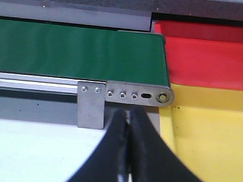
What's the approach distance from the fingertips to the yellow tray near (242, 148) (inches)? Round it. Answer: 8 inches
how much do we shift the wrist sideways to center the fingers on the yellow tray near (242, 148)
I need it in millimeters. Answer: 133 millimeters to the right
